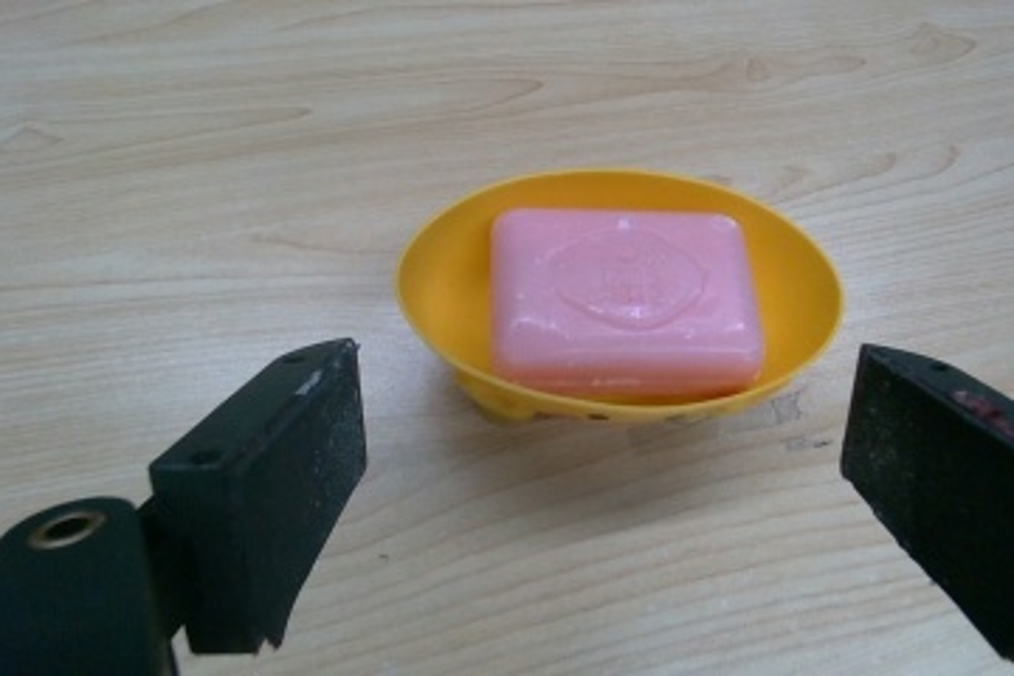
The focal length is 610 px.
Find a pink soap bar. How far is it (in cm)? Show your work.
Position in the image: (623, 288)
Endpoints: (494, 302), (756, 302)
Size in pixels = 756 - 494 = 262 px
Physical size ~ 7.4 cm
Depth = focal length * physical size / size in pixels = 610 * 7.4 / 262 = 17.2 cm
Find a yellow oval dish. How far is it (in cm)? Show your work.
Position in the image: (446, 257)
Endpoints: (398, 295), (840, 295)
Size in pixels = 840 - 398 = 442 px
Physical size ~ 12.6 cm
Depth = focal length * physical size / size in pixels = 610 * 12.6 / 442 = 17.4 cm
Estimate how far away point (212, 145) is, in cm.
23.9
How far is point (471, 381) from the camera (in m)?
0.161
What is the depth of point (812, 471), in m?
0.215
